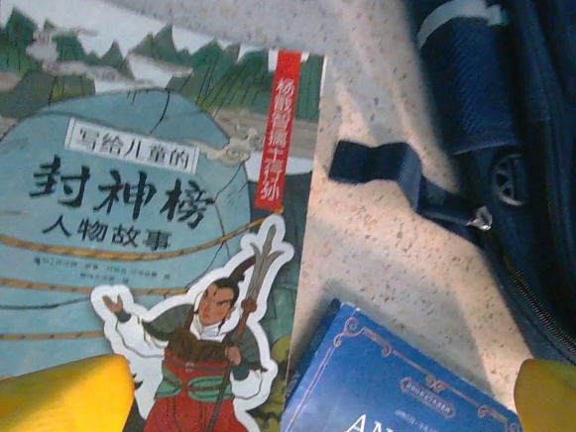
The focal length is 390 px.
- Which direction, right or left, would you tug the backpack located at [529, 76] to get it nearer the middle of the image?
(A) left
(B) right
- A
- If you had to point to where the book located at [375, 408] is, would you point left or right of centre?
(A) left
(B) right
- B
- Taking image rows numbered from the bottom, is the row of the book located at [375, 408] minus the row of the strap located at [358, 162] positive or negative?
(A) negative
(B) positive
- A
